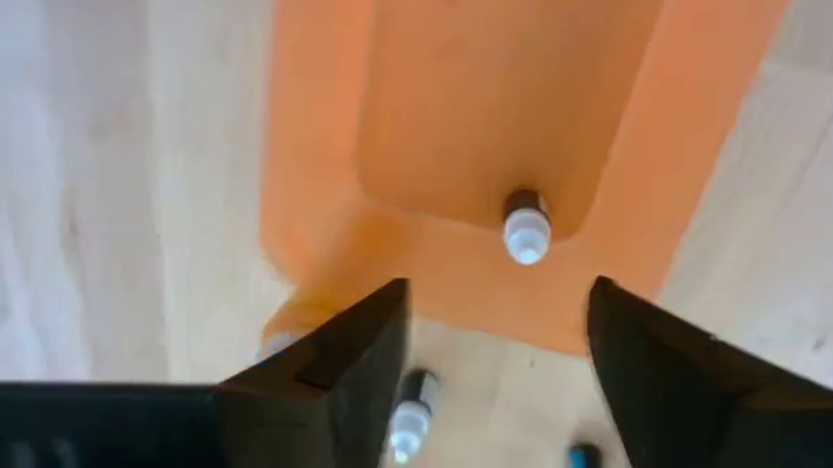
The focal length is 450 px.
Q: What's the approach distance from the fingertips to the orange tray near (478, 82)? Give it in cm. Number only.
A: 9.6
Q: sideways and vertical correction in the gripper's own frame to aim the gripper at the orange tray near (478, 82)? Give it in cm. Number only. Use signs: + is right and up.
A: [0.1, 4.6]
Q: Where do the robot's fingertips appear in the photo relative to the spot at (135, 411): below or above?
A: above
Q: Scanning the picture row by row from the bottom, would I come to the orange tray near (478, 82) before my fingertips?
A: no
